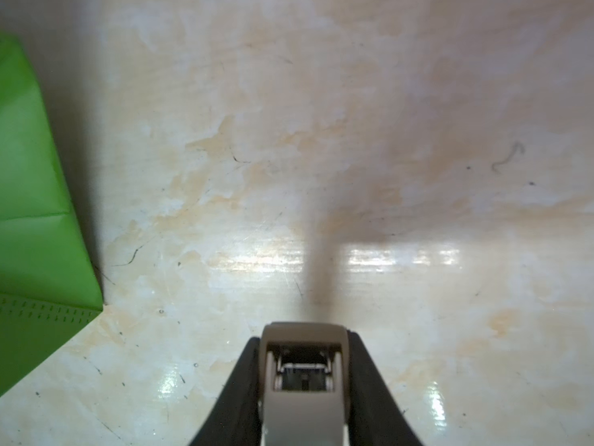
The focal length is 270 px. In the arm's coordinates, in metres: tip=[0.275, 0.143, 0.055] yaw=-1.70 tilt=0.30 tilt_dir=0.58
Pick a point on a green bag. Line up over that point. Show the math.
Green bag: at (15, 293)
Going straight down, the gripper lands at: (307, 352)
Offset right in the picture ≈ -0.153 m
Offset up in the picture ≈ -0.006 m, after correcting for the viewing angle (in raw pixels, the point is above the landing spot)
Picture right, in the arm's axes = (cos(yaw), sin(yaw)) = (cos(-1.70), sin(-1.70)) = (-0.129, -0.992)
Picture up, in the arm's axes = (-sin(yaw), cos(yaw)) = (0.992, -0.129)
Move = offset right × picture right + offset up × picture up = -0.153 × (-0.129, -0.992) + (-0.006) × (0.992, -0.129) = (0.014, 0.153) m
Goal = tip + move = (0.275, 0.143) + (0.014, 0.153) = (0.289, 0.296) m
Distance to move = √(0.014² + 0.153²) = 0.154 m
Lined up to begin with (within 0.02 m)? 0.154 ≥ 0.02, so no
